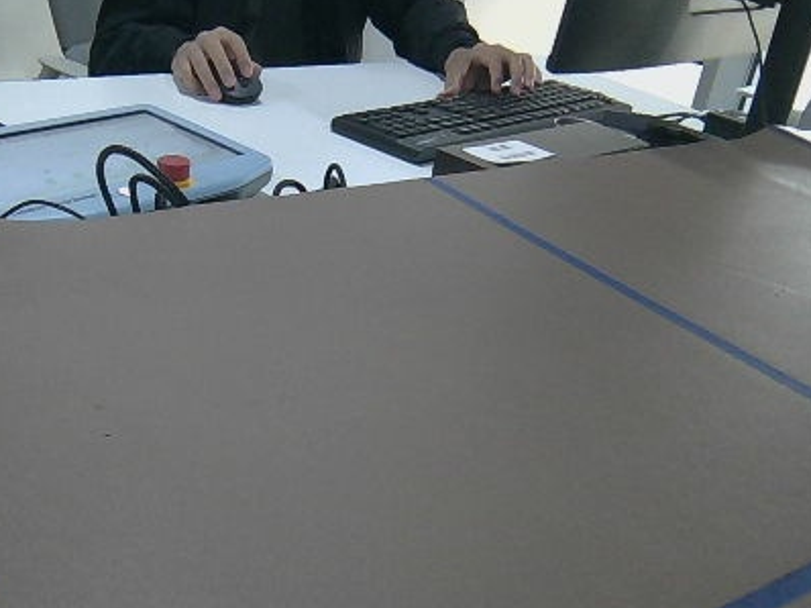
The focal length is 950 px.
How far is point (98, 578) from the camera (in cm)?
31.2
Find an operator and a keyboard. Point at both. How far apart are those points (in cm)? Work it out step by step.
Operator: at (284, 7), depth: about 127.5 cm
Keyboard: at (506, 117), depth: about 107.6 cm
Difference in the image plane: about 33.2 cm
Depth difference = 127.5 - 107.6 = 19.9 cm
Straight-line distance = sqrt(difference in the image plane^2 + depth difference^2) = sqrt(33.2^2 + 19.9^2) = 38.7 cm
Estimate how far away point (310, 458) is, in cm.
38.0
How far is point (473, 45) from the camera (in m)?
1.273
